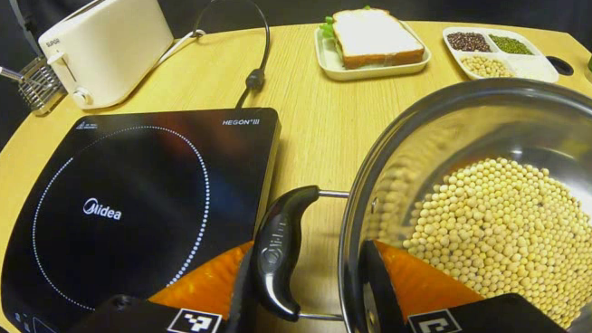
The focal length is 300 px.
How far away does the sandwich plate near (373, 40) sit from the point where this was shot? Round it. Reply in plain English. The sandwich plate near (373, 40) has a depth from the camera of 31 centimetres.
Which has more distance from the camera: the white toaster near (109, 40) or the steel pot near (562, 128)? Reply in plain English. From the camera's viewpoint, the farther of the steel pot near (562, 128) and the white toaster near (109, 40) is the white toaster.
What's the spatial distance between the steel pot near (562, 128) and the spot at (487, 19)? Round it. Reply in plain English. A straight line from the steel pot near (562, 128) to the spot at (487, 19) would be 46 centimetres long.
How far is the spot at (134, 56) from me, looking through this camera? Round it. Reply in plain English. From where the picture was taken, the spot at (134, 56) is about 37 centimetres away.
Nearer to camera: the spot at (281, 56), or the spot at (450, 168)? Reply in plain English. Looking at the spot at (281, 56) and the spot at (450, 168), what sits nearer the lens is the spot at (450, 168).
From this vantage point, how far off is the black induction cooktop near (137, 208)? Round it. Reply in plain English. The range from the camera to the black induction cooktop near (137, 208) is 19 centimetres.
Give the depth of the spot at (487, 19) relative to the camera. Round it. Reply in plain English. The spot at (487, 19) appears at a camera distance of 43 centimetres.
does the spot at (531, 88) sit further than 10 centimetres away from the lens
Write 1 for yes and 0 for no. 1
